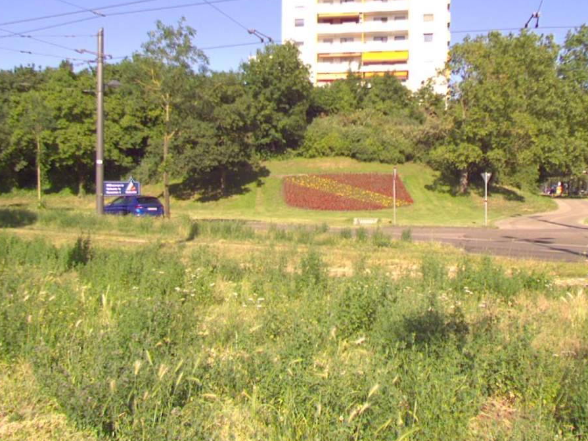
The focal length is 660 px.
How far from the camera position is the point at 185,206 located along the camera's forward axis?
47.2m

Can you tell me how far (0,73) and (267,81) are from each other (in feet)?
94.6

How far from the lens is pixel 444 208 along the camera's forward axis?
44733mm

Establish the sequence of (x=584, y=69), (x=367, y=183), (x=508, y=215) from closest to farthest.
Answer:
(x=508, y=215) < (x=367, y=183) < (x=584, y=69)

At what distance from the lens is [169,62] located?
24.7 metres

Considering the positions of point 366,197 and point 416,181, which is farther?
point 416,181

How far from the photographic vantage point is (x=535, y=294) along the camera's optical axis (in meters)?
9.13

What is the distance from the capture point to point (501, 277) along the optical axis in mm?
9459

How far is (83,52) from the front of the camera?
1853cm

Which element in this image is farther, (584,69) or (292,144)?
(584,69)

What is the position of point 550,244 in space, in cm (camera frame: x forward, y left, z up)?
(2276, -902, -80)

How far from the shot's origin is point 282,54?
170 feet

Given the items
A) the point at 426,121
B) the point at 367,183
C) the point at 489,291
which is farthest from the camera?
the point at 426,121

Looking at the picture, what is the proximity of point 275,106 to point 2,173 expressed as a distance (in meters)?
36.6

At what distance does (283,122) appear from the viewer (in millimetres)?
52366

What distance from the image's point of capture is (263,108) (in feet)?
168

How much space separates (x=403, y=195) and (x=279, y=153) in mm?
12327

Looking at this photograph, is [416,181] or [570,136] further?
[570,136]

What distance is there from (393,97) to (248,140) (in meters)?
15.5

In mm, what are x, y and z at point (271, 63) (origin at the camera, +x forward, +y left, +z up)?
(51385, 1809, 12133)

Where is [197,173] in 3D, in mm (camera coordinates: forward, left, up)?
(43600, 6362, 3089)

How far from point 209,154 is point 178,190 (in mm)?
9086

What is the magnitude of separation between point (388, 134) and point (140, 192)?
68.5 feet
